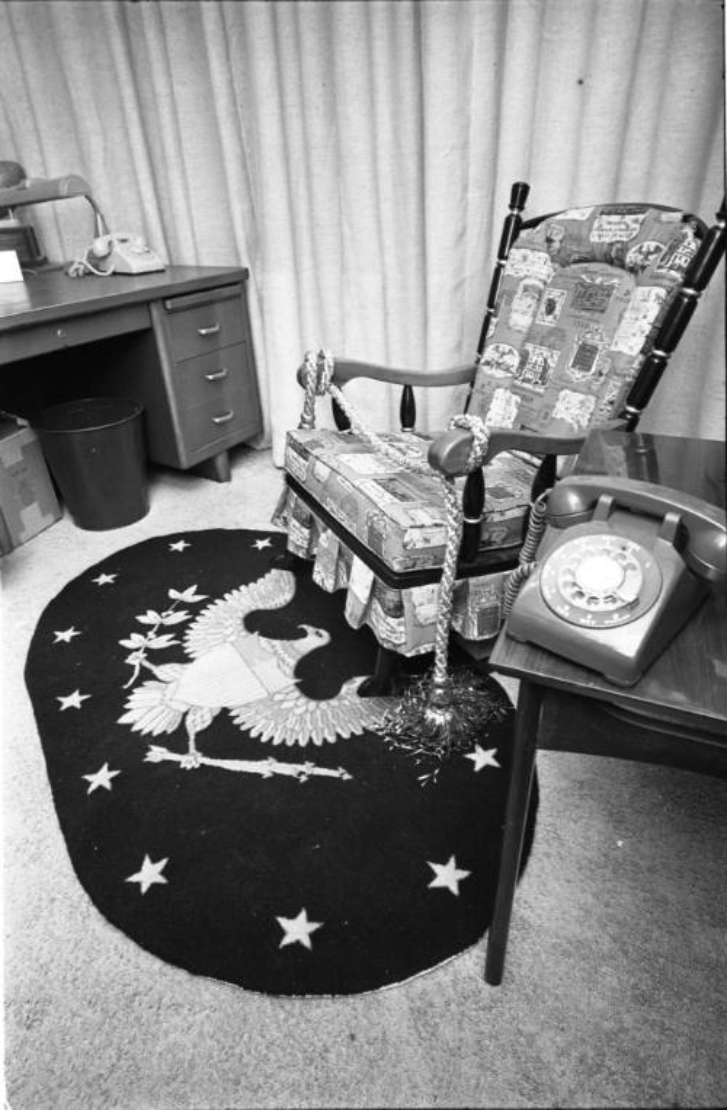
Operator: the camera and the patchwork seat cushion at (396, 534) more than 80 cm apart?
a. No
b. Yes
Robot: b. Yes
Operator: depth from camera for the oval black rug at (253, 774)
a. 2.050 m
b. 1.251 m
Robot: b. 1.251 m
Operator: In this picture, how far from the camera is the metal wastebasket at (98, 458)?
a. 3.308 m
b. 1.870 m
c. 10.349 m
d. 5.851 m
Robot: b. 1.870 m
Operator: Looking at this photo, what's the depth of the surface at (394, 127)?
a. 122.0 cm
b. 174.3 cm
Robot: b. 174.3 cm
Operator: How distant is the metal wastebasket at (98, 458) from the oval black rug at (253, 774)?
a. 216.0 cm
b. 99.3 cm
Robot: b. 99.3 cm
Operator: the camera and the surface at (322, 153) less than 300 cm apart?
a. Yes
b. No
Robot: a. Yes
